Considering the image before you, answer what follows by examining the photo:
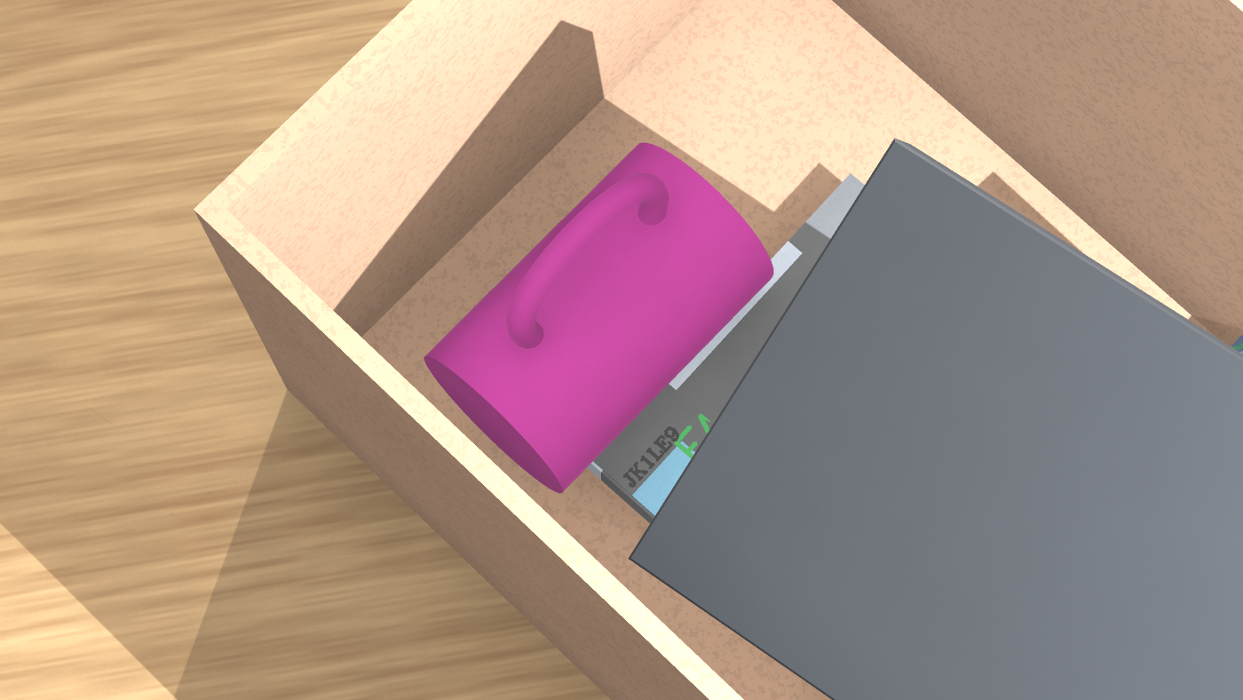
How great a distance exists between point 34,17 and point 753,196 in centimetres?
28.6

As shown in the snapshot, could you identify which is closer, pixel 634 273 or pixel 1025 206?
pixel 634 273

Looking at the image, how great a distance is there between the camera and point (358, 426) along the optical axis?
817 mm

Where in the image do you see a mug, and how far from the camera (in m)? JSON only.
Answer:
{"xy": [601, 315], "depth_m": 0.845}

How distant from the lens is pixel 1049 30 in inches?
32.40

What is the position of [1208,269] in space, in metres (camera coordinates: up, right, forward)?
(0.029, 0.209, 0.874)

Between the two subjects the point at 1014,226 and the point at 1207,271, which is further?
the point at 1207,271

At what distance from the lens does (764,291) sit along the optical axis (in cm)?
90.2

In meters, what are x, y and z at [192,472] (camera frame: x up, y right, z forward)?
(-0.045, -0.158, 0.902)

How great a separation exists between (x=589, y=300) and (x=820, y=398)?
6.01 inches

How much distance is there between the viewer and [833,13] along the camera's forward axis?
0.946 m

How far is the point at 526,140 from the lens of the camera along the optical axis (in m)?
0.894

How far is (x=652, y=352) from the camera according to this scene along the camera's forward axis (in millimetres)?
853

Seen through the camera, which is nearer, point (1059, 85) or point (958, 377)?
point (958, 377)

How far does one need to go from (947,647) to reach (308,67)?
373 millimetres

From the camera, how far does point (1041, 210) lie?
92.7 centimetres

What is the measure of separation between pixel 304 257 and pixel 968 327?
8.65 inches

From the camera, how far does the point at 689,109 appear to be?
0.936 metres
